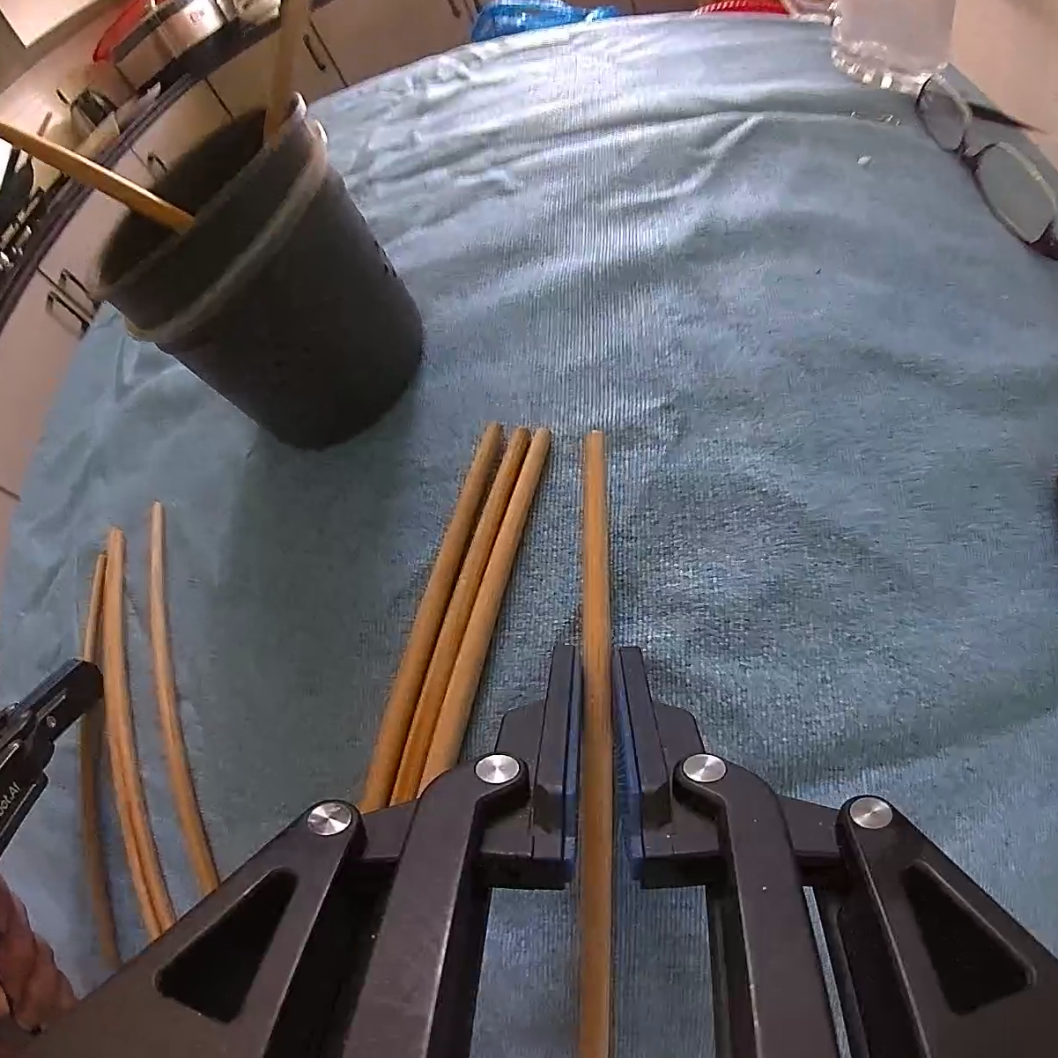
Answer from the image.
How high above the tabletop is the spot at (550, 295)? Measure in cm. 0.0 cm
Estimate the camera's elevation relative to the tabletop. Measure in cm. 13.7 cm
